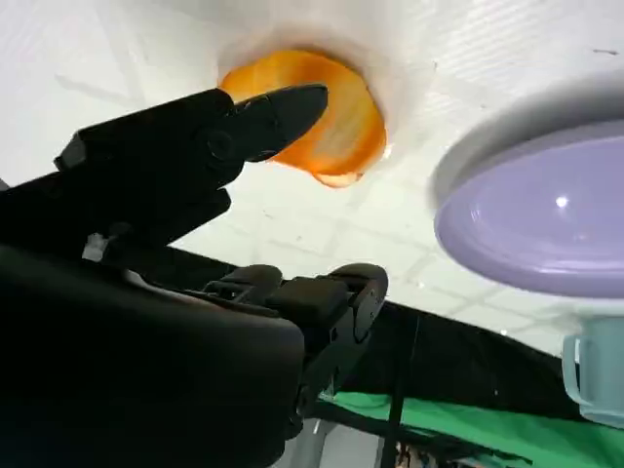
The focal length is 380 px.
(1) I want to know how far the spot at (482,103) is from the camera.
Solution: Somewhere near 20.0 cm.
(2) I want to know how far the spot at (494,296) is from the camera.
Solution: Somewhere near 41.8 cm.
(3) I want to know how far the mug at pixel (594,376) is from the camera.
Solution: Somewhere near 37.6 cm.
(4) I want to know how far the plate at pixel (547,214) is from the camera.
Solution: Somewhere near 26.6 cm.
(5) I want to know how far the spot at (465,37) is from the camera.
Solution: Somewhere near 17.1 cm.
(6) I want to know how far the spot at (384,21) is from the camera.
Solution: Somewhere near 17.4 cm.
